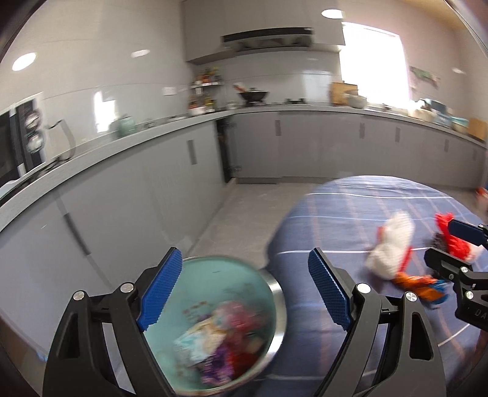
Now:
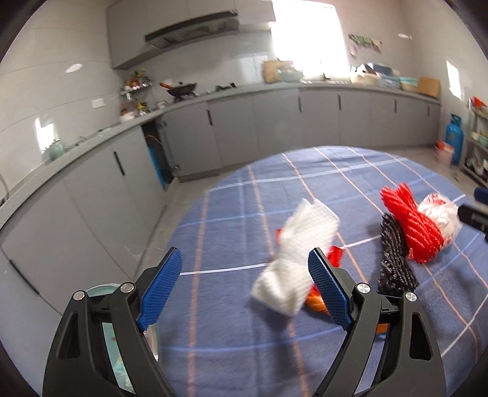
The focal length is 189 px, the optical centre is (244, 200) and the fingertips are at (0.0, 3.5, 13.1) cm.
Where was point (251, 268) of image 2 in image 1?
[356, 252]
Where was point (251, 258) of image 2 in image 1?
[355, 246]
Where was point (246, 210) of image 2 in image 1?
[344, 214]
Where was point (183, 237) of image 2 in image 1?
[299, 225]
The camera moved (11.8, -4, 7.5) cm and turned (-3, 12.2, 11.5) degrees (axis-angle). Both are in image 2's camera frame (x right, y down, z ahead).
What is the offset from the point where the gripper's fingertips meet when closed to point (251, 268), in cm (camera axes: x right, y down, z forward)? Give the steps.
Same point in image 1: (356, 252)
Lens distortion: too large to triangulate
Estimated depth ≈ 20.2 cm
Right of the camera ≈ 0.8 cm
Down from the camera ≈ 7.5 cm
Offset = (right, down, depth) − fingertips = (0.8, 7.5, 20.2) − (0.0, 3.5, 13.1) = (0.8, 4.0, 7.1) cm
Between the fingers? no
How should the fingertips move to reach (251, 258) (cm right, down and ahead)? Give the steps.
Same point in image 1: (355, 246)
Lens distortion: too large to triangulate
Estimated depth ≈ 21.4 cm
Right of the camera ≈ 0.9 cm
Down from the camera ≈ 6.7 cm
Offset = (right, down, depth) − fingertips = (0.9, 6.7, 21.4) − (0.0, 3.5, 13.1) = (0.9, 3.2, 8.3) cm
Between the fingers? no
